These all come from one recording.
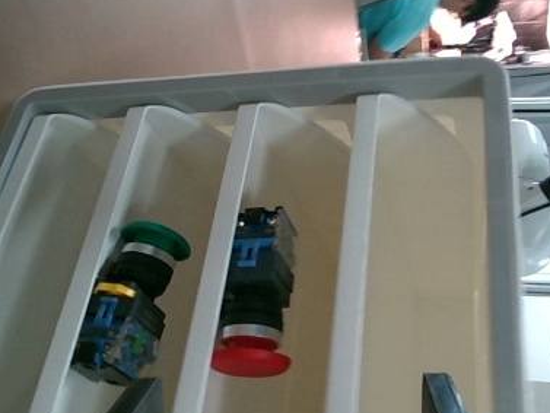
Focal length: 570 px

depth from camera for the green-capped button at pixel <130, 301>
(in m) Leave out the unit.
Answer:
0.280
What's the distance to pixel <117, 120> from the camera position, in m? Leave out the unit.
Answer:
0.352
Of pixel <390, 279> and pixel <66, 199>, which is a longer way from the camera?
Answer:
pixel <66, 199>
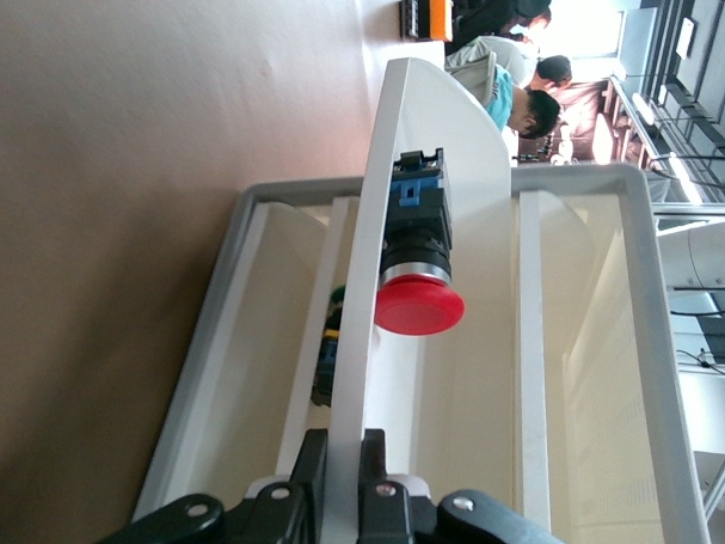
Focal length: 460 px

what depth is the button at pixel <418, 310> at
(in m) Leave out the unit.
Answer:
0.194
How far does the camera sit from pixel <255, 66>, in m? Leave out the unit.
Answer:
0.385
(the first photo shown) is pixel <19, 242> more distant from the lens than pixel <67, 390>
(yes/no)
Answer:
Yes
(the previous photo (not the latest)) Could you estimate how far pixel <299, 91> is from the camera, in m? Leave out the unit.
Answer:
0.308
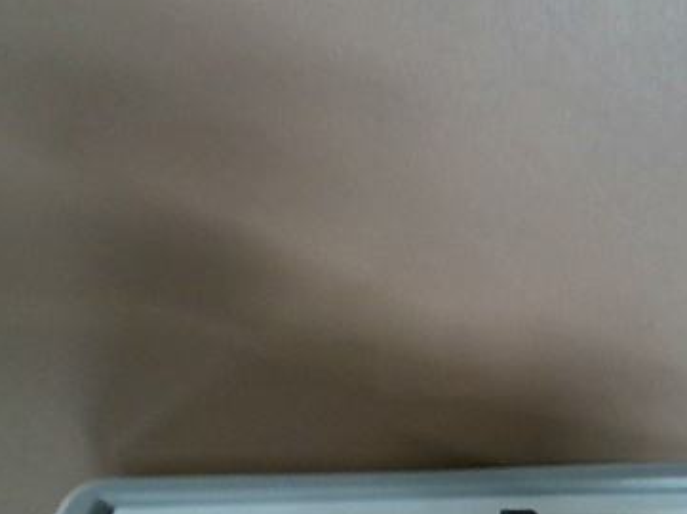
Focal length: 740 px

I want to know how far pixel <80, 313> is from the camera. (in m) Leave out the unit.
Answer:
0.282
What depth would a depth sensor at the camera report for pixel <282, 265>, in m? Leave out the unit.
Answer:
0.274
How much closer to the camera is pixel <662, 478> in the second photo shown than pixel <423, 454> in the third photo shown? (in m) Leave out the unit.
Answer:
0.095
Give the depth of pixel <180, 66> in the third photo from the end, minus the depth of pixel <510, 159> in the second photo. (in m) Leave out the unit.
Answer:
0.268
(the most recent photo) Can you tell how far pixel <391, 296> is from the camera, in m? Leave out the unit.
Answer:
0.277
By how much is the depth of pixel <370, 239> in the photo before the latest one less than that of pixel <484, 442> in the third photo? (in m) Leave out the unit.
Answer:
0.125
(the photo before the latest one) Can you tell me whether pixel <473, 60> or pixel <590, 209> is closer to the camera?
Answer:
pixel <590, 209>
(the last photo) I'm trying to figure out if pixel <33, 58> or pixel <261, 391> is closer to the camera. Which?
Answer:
pixel <33, 58>
